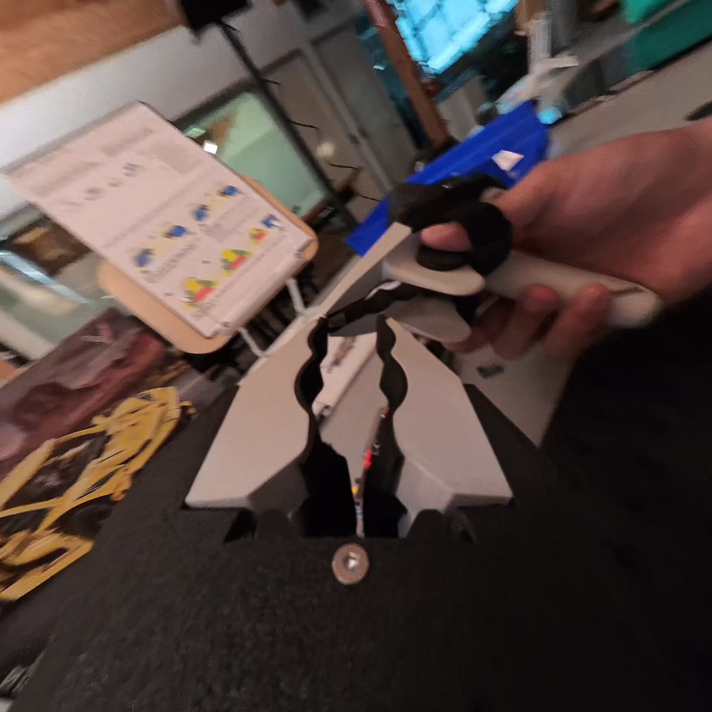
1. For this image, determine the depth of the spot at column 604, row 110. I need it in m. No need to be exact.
Approx. 0.50 m.
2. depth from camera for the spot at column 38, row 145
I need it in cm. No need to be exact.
Approx. 280 cm.
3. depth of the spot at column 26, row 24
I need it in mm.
Approx. 2659 mm.
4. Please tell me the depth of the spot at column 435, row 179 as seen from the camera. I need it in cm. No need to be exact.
Approx. 58 cm.
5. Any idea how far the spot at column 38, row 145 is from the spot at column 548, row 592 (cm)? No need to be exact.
Approx. 454 cm.
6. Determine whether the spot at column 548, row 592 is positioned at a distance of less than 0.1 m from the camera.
Yes.
